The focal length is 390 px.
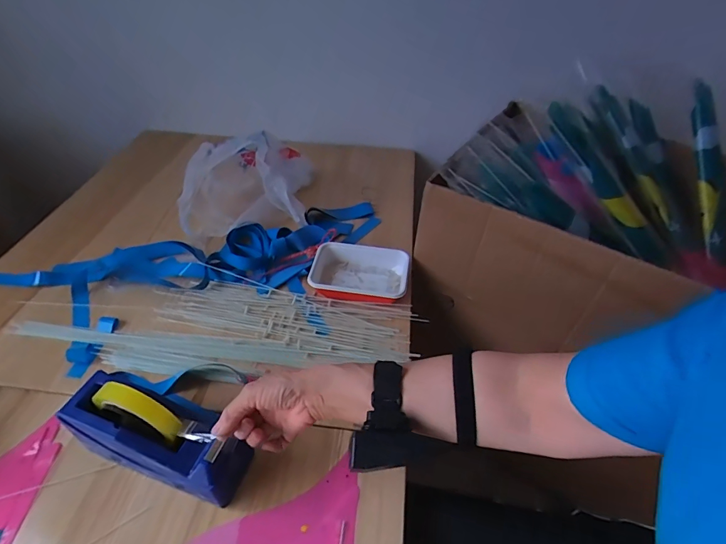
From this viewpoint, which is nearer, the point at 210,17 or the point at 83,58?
the point at 210,17

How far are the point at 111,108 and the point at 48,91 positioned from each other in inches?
6.43

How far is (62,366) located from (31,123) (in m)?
1.044

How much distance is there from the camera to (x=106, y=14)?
2.974 ft

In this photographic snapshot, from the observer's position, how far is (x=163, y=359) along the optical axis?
0.594 meters

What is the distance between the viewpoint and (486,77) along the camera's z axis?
20.52 inches

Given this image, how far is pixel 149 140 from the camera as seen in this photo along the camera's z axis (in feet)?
3.782

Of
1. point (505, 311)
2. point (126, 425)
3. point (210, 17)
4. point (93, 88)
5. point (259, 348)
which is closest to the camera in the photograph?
point (126, 425)

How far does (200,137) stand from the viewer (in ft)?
3.716

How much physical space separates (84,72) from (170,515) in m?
1.152

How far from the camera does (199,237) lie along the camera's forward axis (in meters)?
0.800

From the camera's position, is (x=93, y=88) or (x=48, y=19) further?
(x=93, y=88)

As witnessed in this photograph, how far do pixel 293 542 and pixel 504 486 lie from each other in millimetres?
288

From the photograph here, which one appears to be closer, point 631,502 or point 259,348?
point 631,502

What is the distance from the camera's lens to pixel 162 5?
82.0 centimetres

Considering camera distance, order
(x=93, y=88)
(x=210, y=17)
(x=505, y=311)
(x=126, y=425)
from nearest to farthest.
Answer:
1. (x=126, y=425)
2. (x=505, y=311)
3. (x=210, y=17)
4. (x=93, y=88)

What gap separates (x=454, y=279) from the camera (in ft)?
2.320

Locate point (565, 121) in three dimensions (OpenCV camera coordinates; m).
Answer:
(0.307, -0.228, 0.596)

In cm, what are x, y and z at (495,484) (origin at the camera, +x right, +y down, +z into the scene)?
(18.2, 29.2, 53.8)

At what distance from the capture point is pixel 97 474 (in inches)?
18.96

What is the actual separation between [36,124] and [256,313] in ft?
3.724

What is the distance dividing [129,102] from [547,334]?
1251mm

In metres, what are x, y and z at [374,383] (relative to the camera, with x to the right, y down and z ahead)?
(0.011, 0.105, 0.371)
